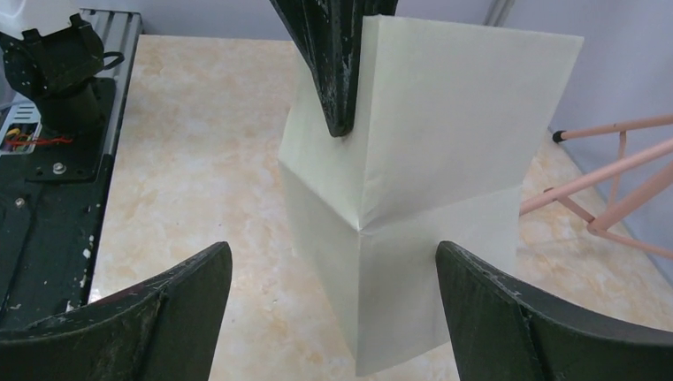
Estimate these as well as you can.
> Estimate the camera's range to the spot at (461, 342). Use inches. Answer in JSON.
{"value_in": 4.7}
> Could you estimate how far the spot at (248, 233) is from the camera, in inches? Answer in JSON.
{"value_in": 17.6}
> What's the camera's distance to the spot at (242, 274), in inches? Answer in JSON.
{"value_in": 16.3}
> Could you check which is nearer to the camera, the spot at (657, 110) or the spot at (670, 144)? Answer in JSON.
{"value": "spot at (670, 144)"}
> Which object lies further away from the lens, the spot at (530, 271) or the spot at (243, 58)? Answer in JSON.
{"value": "spot at (243, 58)"}
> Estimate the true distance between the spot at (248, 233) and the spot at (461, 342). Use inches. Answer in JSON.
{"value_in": 14.1}
